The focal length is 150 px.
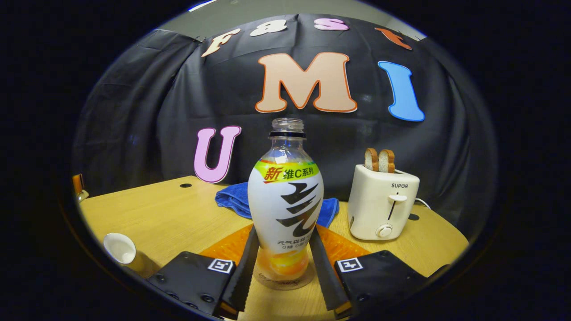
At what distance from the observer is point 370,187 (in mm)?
194

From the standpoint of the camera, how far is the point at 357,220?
0.207 m

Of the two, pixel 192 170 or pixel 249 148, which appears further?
pixel 192 170

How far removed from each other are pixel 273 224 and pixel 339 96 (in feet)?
1.395

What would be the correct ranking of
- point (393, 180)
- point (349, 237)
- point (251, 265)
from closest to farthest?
point (251, 265), point (393, 180), point (349, 237)

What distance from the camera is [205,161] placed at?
0.558 metres

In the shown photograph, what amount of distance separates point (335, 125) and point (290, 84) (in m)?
0.217

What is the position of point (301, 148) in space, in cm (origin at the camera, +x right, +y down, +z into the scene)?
(1.0, -1.2, 9.9)

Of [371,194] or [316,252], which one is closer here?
[316,252]

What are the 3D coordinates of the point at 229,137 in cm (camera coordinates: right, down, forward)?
(-22.5, -12.0, 52.0)

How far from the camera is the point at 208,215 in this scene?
0.922 ft

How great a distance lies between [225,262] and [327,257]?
0.068 m

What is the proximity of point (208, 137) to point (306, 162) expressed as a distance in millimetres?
599

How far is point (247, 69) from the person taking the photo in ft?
1.502

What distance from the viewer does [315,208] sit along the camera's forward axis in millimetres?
88

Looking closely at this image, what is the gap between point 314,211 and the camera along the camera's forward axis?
88 mm

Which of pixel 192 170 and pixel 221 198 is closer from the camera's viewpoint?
pixel 221 198

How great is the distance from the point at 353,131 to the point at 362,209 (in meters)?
0.267

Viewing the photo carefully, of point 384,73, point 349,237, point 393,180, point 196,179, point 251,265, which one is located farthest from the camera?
point 196,179

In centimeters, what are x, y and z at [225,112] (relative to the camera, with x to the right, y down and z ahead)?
(-25.4, -24.8, 52.6)

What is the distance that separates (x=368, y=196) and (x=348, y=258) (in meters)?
0.153

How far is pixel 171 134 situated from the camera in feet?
1.937

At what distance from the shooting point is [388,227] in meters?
0.165
